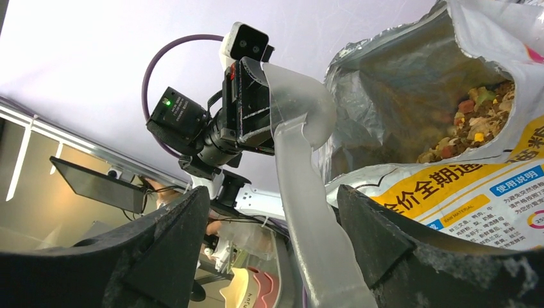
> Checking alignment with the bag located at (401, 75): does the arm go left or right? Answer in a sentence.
I'm going with right.
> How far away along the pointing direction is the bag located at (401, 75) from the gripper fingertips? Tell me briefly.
Still 17.5 cm.
